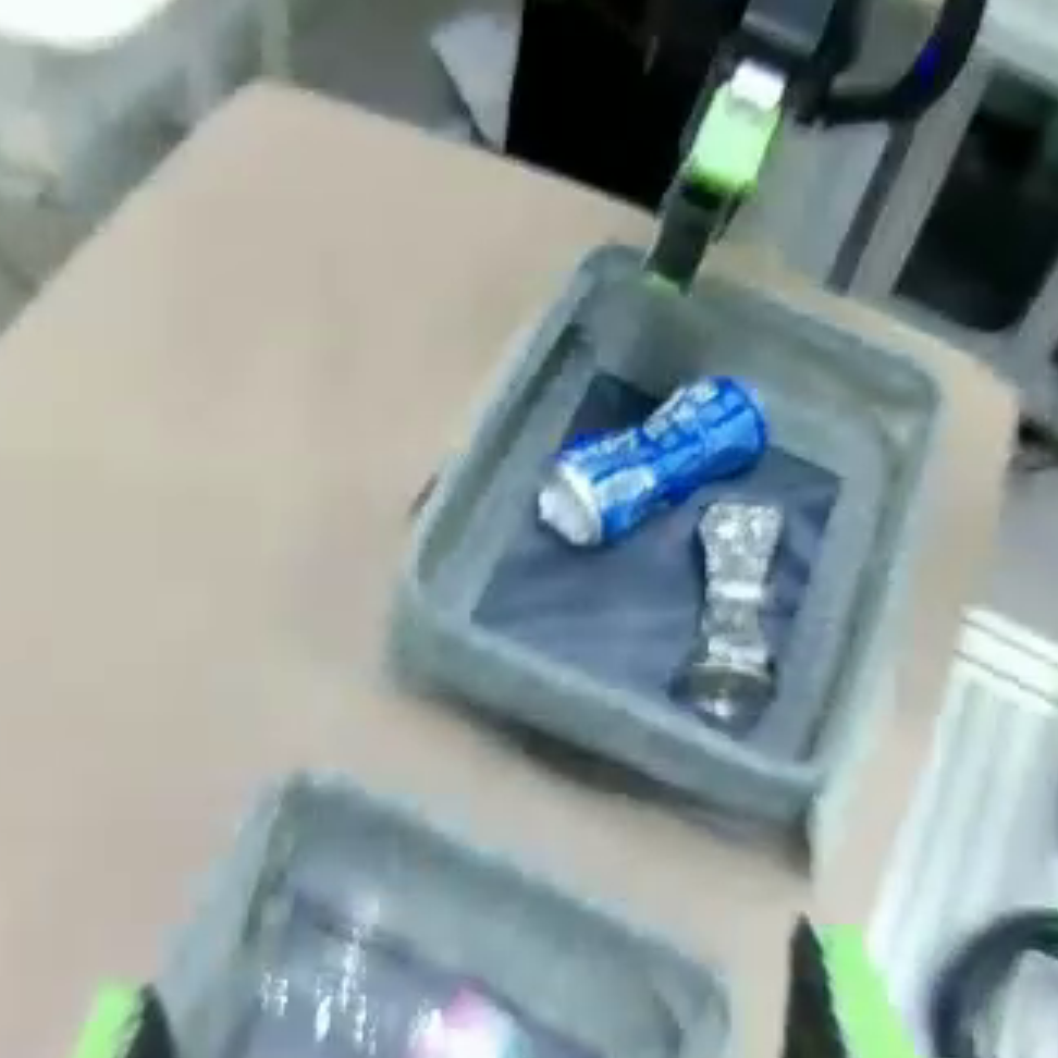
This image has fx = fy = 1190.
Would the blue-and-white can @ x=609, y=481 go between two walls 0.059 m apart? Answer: yes
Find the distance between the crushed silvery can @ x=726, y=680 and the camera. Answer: 0.591 m
